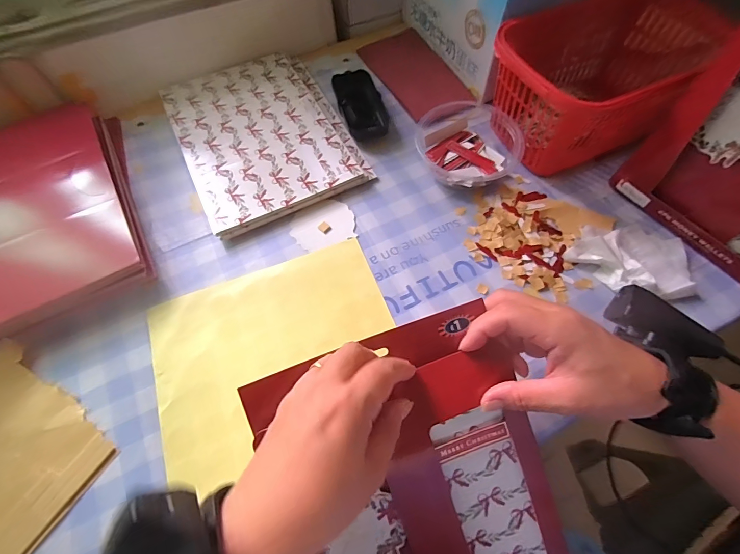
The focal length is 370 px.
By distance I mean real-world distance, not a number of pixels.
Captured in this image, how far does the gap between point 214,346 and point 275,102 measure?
31.8cm

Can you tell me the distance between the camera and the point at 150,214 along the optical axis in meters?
0.419

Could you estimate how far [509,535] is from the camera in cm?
28.2

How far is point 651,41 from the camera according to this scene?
16.96 inches

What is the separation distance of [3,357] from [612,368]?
0.490 m

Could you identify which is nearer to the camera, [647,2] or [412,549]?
[412,549]

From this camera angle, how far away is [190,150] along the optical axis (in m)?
0.442

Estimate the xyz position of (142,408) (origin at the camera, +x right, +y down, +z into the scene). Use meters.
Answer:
(-0.199, 0.114, 0.322)

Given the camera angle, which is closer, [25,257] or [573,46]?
[25,257]

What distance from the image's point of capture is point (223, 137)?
1.477ft

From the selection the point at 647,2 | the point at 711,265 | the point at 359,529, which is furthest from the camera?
the point at 647,2

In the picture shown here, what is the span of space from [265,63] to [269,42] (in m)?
0.048

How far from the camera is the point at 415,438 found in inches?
10.39

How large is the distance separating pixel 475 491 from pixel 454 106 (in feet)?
1.326

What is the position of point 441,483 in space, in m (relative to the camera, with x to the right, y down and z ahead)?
(0.051, 0.148, 0.264)

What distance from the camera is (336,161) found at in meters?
0.428

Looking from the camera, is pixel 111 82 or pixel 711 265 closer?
pixel 711 265

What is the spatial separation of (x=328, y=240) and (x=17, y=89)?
0.418 m

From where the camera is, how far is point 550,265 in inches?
14.71

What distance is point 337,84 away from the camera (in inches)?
18.63

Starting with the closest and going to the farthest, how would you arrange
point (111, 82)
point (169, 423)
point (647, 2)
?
point (169, 423) → point (647, 2) → point (111, 82)

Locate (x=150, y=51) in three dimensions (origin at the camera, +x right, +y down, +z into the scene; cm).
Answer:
(-28.2, -29.0, 47.4)

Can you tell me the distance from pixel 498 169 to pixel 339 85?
0.754 ft
